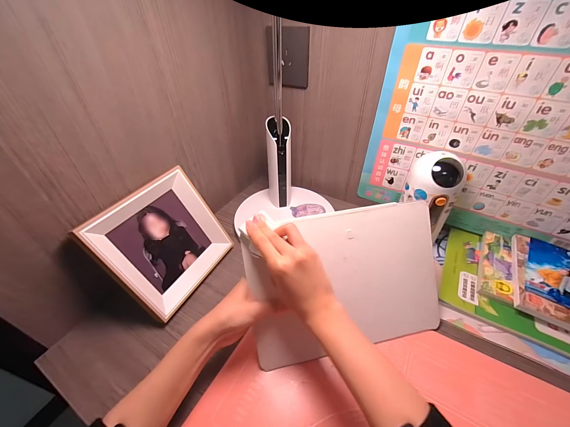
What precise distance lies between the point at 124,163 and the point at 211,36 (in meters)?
0.26

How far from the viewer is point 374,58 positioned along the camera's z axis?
0.42m

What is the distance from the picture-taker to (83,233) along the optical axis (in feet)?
1.03

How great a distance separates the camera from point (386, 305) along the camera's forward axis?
0.36m

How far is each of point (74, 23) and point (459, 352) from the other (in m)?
0.62

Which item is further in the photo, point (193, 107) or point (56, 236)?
point (193, 107)

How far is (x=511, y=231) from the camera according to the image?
45.7 centimetres

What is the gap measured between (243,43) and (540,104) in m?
0.49

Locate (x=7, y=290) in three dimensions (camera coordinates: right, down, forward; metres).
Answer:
(-0.325, 0.091, 0.295)

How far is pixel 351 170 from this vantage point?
55.4cm

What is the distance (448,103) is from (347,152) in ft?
0.63

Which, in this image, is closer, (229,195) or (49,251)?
(49,251)

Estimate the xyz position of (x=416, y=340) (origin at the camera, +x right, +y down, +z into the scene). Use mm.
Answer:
(185, 179, 354)

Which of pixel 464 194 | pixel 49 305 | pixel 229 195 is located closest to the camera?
pixel 49 305

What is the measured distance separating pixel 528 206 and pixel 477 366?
10.89 inches

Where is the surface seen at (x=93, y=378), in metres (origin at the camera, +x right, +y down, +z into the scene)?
(-0.255, 0.220, 0.336)

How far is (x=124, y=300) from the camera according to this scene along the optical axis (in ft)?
1.26

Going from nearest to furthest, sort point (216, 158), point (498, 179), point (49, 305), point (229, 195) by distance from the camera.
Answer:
point (49, 305), point (498, 179), point (216, 158), point (229, 195)

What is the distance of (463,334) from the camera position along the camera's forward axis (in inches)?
14.36

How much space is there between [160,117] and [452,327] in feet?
1.79

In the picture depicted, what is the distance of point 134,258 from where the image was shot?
1.206 ft

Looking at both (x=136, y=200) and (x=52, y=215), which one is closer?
(x=52, y=215)

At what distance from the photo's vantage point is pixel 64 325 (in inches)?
14.21
